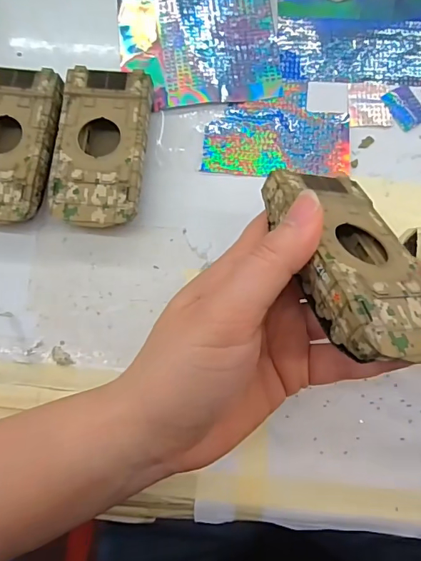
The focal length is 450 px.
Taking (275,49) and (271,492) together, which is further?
(275,49)

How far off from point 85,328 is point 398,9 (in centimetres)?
29.9

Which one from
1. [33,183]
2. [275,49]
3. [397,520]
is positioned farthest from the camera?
[275,49]

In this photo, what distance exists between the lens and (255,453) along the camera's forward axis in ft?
0.79

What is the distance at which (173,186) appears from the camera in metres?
0.28

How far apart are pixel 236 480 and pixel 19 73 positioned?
0.27m

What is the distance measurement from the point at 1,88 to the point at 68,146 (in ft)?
0.19

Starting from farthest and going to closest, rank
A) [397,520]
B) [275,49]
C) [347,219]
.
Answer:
[275,49] → [397,520] → [347,219]

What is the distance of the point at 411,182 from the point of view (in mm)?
270

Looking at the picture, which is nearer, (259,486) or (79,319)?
(259,486)

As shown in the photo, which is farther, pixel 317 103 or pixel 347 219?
pixel 317 103

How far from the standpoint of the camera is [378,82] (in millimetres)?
286

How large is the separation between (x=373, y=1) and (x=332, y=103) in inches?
3.47

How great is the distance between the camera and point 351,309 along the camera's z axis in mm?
149

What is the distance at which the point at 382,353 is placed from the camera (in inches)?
5.58

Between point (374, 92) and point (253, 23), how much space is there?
0.10 m

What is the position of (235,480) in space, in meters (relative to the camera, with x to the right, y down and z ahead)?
(0.014, 0.107, 0.240)

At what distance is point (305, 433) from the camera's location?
243 mm

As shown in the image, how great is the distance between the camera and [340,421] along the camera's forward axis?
244 millimetres

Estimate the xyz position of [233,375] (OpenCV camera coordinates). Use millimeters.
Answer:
(9, 34, 162)

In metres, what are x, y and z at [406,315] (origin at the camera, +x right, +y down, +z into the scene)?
(0.071, 0.013, 0.156)

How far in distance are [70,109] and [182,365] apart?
0.622ft

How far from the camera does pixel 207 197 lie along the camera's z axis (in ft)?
0.92
